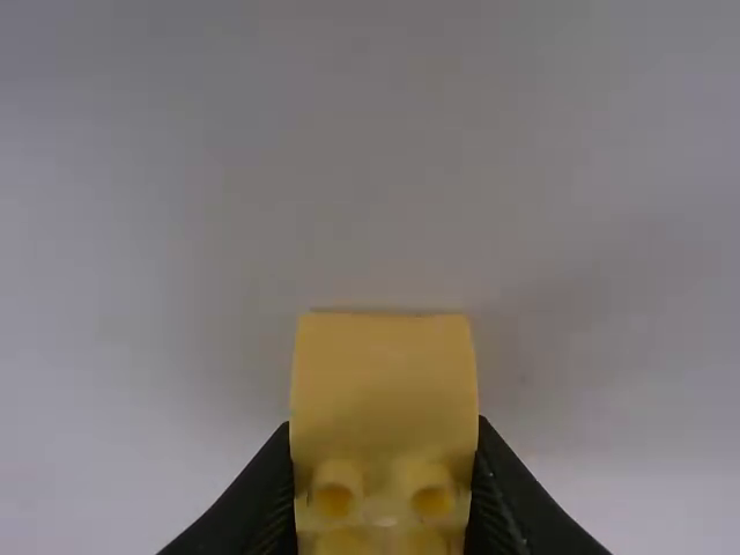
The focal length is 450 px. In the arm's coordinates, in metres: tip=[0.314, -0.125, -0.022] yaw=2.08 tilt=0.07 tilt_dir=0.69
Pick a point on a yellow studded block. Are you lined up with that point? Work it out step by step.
Yellow studded block: at (384, 383)
Where the gripper would land: (382, 445)
Error right in the picture ≈ 0.001 m
Error up in the picture ≈ 0.024 m
Picture right, in the arm's axes = (cos(yaw), sin(yaw)) = (cos(2.08), sin(2.08)) = (-0.487, 0.873)
Picture up, in the arm's axes = (-sin(yaw), cos(yaw)) = (-0.873, -0.487)
Move = error right · picture right + error up · picture up = 0.001 · (-0.487, 0.873) + 0.024 · (-0.873, -0.487) = (-0.021, -0.011) m
New position = tip + move = (0.314, -0.125) + (-0.021, -0.011) = (0.293, -0.136) m
Distance to move = √((-0.021)² + (-0.011)²) = 0.024 m
Lined up (within 0.02 m)? 0.024 ≥ 0.02, so no
